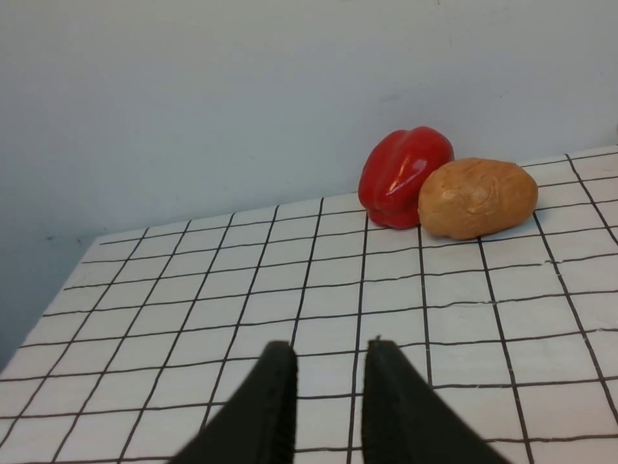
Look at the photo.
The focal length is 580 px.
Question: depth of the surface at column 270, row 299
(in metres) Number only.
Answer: 0.468

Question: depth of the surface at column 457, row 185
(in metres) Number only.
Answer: 0.450

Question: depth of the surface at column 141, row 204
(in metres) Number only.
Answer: 0.601

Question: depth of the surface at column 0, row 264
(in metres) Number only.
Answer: 0.650

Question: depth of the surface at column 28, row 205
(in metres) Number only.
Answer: 0.608

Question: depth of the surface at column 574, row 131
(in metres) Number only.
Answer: 0.547

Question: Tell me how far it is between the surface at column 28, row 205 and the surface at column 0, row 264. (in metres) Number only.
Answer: 0.091

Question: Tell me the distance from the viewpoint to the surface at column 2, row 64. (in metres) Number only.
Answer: 0.532

